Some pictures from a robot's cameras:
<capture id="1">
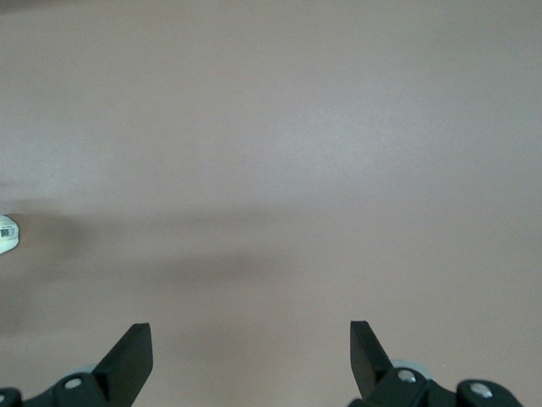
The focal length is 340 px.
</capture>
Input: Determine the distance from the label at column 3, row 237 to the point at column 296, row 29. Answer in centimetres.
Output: 61.2 centimeters.
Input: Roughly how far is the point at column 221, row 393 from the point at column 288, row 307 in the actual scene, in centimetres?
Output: 21.1 centimeters.
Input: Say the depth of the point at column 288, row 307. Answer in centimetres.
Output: 61.4 centimeters.
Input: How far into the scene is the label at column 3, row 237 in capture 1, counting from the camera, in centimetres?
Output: 57.3 centimeters.
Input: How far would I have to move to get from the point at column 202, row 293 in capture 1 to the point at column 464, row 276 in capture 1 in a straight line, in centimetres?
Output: 47.2 centimeters.
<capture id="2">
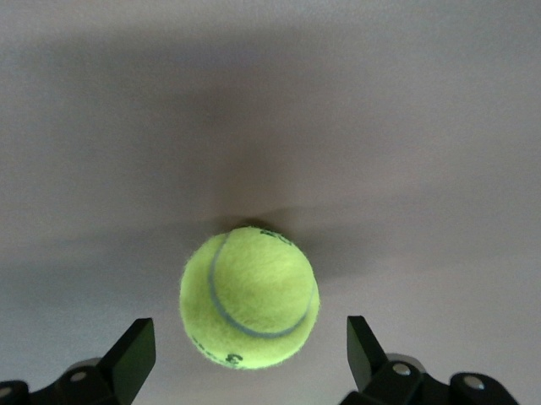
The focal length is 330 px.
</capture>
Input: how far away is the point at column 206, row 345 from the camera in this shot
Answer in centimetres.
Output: 13.1 centimeters.
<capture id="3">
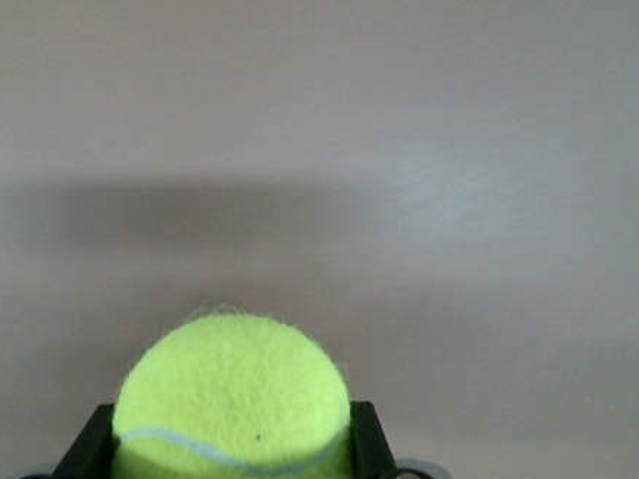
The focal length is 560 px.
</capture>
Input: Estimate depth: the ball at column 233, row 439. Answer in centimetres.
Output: 11.7 centimeters.
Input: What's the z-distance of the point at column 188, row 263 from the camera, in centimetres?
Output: 24.0 centimeters.
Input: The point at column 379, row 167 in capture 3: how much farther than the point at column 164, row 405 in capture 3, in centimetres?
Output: 11.6 centimeters.
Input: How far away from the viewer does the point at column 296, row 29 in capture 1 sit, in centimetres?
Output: 57.2 centimeters.
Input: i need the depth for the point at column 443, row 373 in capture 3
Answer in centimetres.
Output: 24.3 centimeters.
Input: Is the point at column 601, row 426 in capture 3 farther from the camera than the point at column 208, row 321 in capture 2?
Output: Yes.
